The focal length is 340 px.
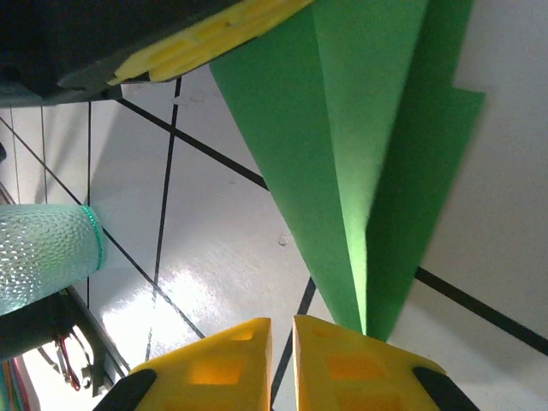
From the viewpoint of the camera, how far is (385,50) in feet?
0.294

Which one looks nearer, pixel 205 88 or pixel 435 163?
pixel 435 163

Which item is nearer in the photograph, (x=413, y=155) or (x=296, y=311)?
(x=413, y=155)

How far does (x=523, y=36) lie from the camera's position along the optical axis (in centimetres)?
7.5

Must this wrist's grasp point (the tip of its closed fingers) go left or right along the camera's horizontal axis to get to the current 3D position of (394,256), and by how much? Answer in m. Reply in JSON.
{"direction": "right", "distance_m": 0.035}

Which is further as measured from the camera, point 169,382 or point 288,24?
point 288,24

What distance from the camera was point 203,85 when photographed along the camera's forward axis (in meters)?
0.148

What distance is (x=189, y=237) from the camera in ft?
0.581

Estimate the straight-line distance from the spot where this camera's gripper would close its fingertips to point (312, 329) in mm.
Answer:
16

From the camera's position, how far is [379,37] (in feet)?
0.294

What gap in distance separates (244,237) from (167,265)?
73 millimetres

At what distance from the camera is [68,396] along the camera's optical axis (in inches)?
16.35

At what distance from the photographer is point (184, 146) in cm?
16.6

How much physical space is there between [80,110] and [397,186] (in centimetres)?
23.6

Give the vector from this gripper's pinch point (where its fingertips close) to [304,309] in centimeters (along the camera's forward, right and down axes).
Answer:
(3.9, 1.0, 0.5)

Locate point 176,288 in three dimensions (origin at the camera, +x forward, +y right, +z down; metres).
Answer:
(0.196, -0.056, 0.046)

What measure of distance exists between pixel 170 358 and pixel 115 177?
7.26 inches

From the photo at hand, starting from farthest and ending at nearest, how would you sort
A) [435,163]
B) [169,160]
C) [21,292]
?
[21,292] → [169,160] → [435,163]

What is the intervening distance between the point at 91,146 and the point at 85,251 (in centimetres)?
7.6

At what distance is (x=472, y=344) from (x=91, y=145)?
0.251 m

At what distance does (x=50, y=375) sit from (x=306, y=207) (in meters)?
0.516

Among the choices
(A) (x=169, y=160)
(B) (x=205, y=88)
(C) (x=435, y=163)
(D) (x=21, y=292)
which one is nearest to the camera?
(C) (x=435, y=163)

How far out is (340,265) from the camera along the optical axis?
0.116 metres

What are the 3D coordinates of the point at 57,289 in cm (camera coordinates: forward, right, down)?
(24.5, -15.8, 5.9)

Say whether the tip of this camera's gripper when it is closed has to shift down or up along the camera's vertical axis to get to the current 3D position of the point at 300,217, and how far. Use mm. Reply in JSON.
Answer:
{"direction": "up", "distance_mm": 31}

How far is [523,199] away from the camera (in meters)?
0.080

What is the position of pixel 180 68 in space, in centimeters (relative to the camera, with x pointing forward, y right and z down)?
(9.3, -2.6, -3.9)
